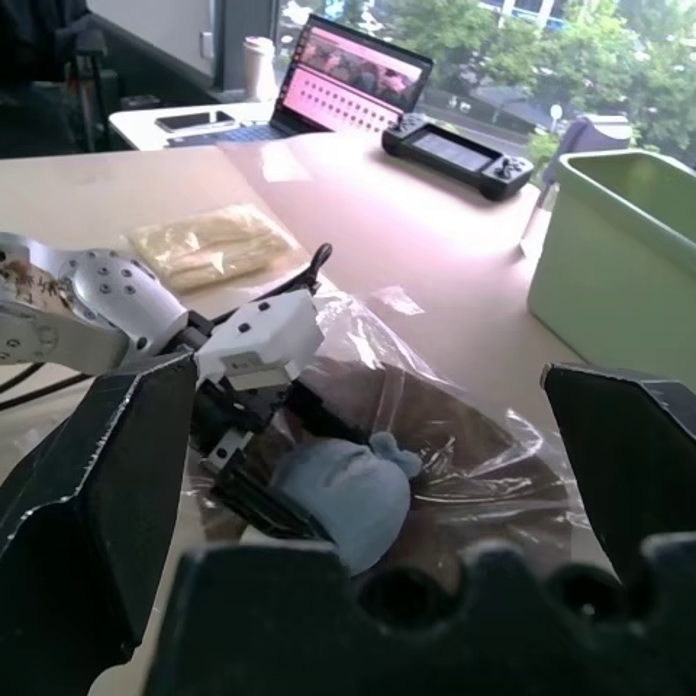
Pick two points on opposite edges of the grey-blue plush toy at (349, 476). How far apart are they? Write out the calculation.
Actual span ≈ 6.2 cm
Edges: (316, 441), (399, 530)
Span in the image = √((399 − 316)² + (530 − 441)²) = 122 px
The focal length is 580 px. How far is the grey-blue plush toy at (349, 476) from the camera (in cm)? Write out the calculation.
Distance from the camera = focal length × actual span / span in the image = 580 × 6.2 / 122 = 29.5 cm
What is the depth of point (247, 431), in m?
0.27
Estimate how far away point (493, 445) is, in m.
0.34
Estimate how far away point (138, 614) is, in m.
0.07
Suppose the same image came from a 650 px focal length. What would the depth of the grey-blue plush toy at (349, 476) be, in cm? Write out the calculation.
Distance from the camera = focal length × actual span / span in the image = 650 × 6.2 / 122 = 33.0 cm
